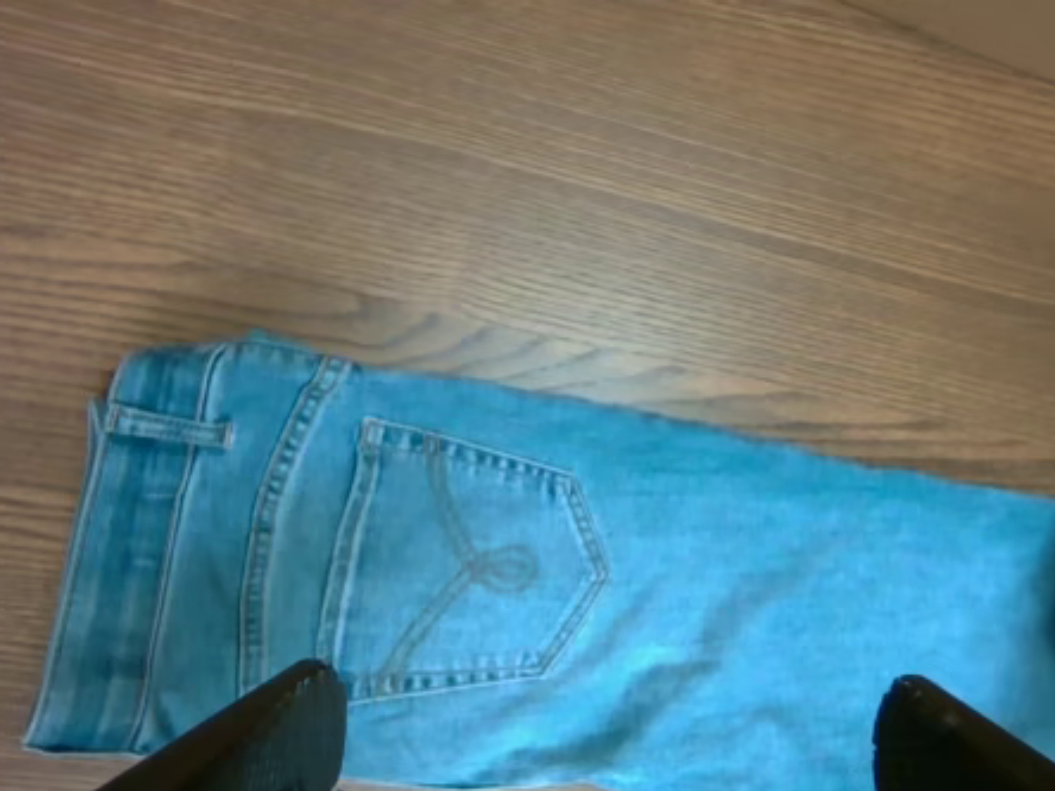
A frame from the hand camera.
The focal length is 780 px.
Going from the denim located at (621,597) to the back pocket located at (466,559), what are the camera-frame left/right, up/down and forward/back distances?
8.4 cm to the left, 2.6 cm up, 2.5 cm back
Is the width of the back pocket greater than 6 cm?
yes
